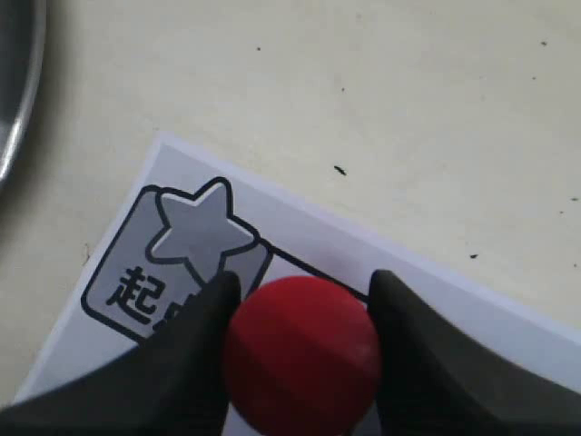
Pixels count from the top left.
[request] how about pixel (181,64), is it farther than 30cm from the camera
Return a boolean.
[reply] False
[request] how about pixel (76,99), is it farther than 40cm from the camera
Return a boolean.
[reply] False
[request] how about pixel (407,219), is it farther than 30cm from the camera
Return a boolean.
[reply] False
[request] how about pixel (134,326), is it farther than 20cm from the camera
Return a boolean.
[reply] False
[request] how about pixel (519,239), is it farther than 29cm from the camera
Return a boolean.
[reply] False
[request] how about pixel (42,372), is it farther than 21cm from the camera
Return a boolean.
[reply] False
